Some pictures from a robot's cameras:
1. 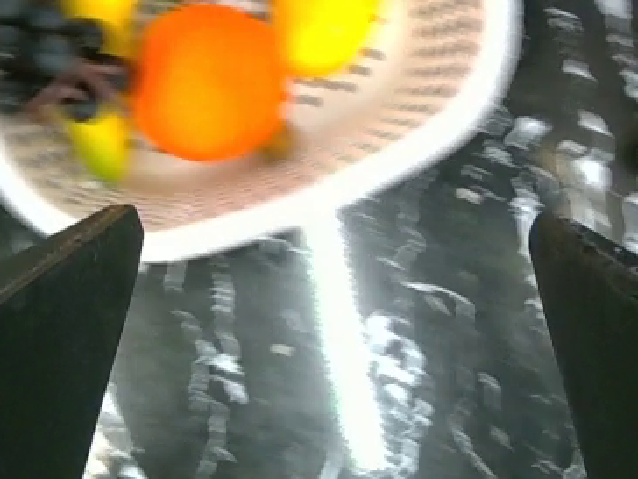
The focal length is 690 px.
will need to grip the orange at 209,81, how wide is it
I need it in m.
0.069 metres.

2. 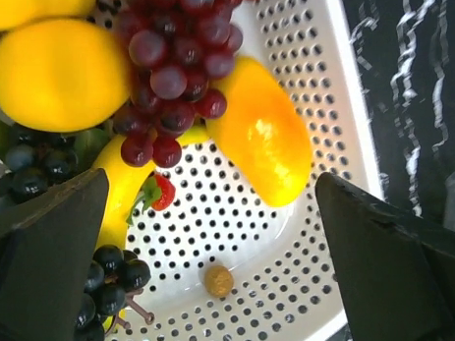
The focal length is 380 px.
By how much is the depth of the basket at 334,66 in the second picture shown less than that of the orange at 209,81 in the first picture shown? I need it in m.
0.050 metres.

